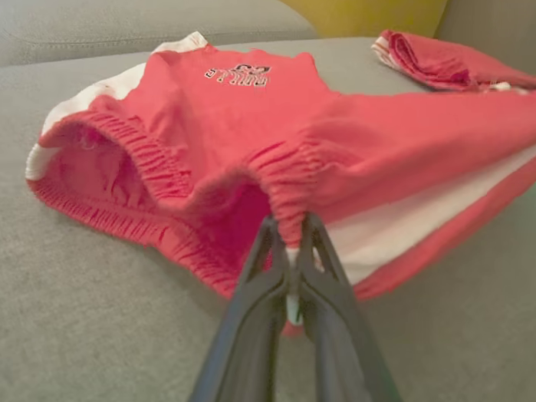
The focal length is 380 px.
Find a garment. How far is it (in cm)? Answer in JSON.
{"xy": [169, 171], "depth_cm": 16.6}
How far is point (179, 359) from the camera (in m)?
0.153
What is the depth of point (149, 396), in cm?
14.1
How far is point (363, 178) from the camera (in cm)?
11.9
